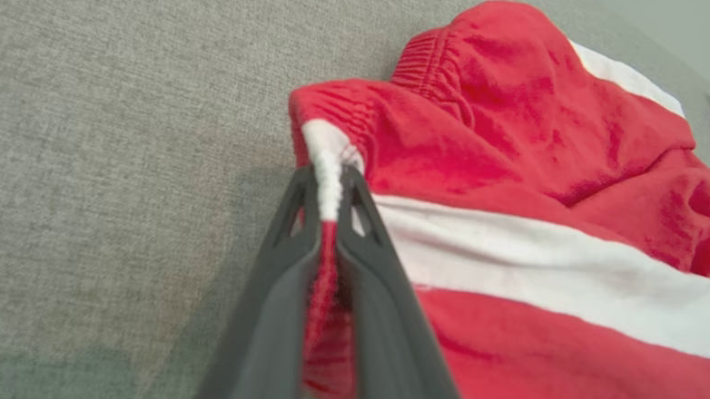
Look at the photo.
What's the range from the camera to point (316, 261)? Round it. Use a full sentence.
Seen from the camera, point (316, 261) lies at a depth of 8 cm.

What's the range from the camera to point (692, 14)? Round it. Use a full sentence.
Seen from the camera, point (692, 14) lies at a depth of 82 cm.

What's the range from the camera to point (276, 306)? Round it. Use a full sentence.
Seen from the camera, point (276, 306) lies at a depth of 7 cm.

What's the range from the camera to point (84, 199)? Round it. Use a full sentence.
Seen from the camera, point (84, 199) lies at a depth of 11 cm.

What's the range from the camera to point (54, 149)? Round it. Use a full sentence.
Seen from the camera, point (54, 149) lies at a depth of 11 cm.

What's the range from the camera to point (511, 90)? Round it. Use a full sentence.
Seen from the camera, point (511, 90) lies at a depth of 19 cm.

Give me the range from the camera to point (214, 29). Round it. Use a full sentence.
The distance from the camera to point (214, 29) is 15 cm.

